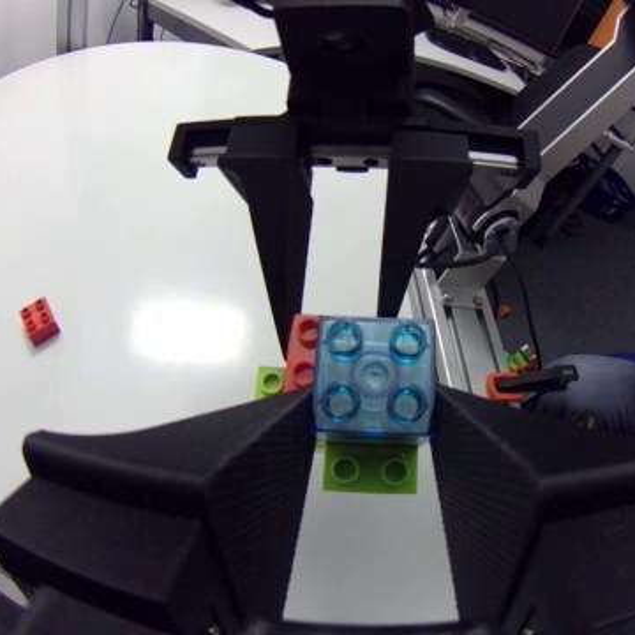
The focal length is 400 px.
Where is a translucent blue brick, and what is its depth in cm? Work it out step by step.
Location: (378, 374)
Edge pixels: (315, 375), (436, 378)
Size in the image = √((436 − 315)² + (378 − 375)²) = 121 px
Real size ≈ 3.0 cm
Depth = focal length × real size / size in the image = 400 × 3.0 / 121 = 9.9 cm
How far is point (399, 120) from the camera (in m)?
0.147
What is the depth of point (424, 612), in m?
0.248
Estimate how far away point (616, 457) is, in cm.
3.8
